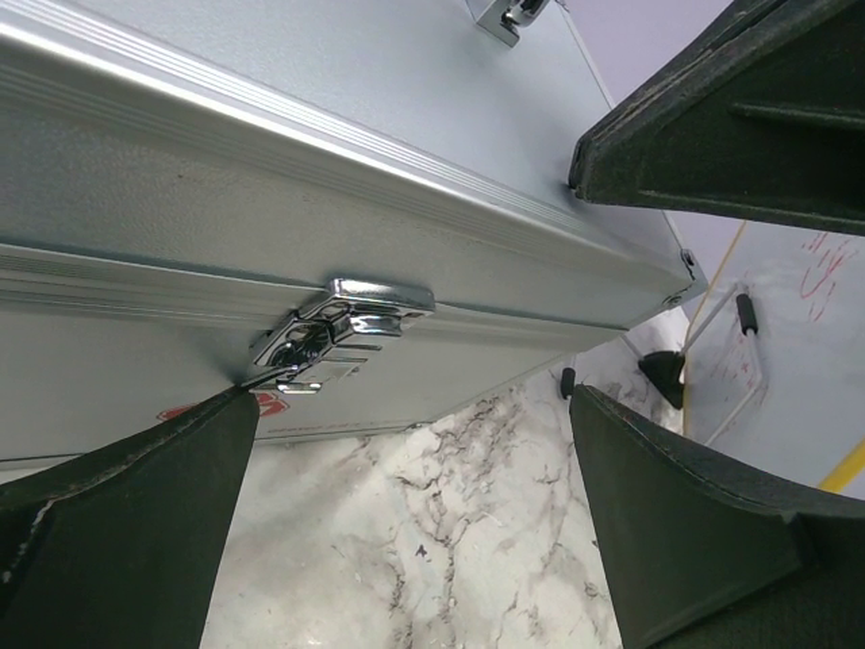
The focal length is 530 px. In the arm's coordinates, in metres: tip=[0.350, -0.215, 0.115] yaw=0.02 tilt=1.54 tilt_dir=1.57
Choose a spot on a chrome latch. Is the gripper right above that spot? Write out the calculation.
Chrome latch: at (326, 338)
Spot straight below the gripper: (253, 496)
Error right in the image ≈ -0.034 m, after correcting for the viewing angle (in raw pixels, the point is right of the landing spot)
Error up in the image ≈ -0.001 m
Image right, in the arm's axes = (cos(yaw), sin(yaw)) = (cos(0.02), sin(0.02)) = (1.000, 0.020)
Image up, in the arm's axes = (-sin(yaw), cos(yaw)) = (-0.020, 1.000)
Move = error right × image right + error up × image up = -0.034 × (1.000, 0.020) + (-0.001) × (-0.020, 1.000) = (-0.034, -0.002) m
Target = tip + move = (0.350, -0.215) + (-0.034, -0.002) = (0.316, -0.217) m
Distance to move = √((-0.034)² + (-0.002)²) = 0.034 m
Lined up (within 0.02 m)? 0.034 ≥ 0.02, so no
